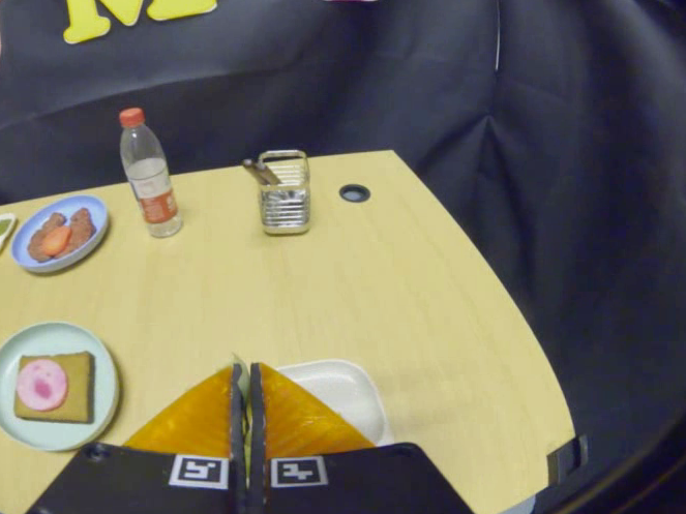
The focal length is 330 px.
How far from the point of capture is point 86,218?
460 mm

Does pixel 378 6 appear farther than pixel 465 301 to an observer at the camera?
Yes

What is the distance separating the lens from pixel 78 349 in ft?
0.953

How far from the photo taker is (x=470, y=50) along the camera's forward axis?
2.122 feet

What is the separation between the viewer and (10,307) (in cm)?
31.3

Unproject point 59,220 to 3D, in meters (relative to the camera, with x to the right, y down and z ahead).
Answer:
(-0.515, -0.065, 0.448)

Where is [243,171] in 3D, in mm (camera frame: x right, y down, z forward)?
(-200, -203, 642)

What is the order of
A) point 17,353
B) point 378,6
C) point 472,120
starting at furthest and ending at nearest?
point 472,120, point 378,6, point 17,353

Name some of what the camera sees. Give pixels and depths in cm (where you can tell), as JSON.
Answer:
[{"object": "blue plate", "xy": [96, 234], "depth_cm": 42.6}, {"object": "leafy greens", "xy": [244, 379]}, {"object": "pale green plate", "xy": [2, 383], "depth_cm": 21.6}, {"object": "water bottle", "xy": [150, 176]}, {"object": "wooden table", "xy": [307, 300], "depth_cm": 41.9}, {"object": "metal utensil holder", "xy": [287, 193]}]

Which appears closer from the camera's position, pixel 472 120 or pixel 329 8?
pixel 329 8

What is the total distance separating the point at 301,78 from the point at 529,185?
63.5 cm

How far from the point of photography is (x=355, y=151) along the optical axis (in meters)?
0.833

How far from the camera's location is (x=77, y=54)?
0.402 meters

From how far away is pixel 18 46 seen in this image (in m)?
0.296

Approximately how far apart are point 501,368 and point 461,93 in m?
0.757

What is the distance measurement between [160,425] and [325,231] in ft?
1.488

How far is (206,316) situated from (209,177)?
0.374 meters

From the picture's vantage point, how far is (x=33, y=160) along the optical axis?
51.1cm
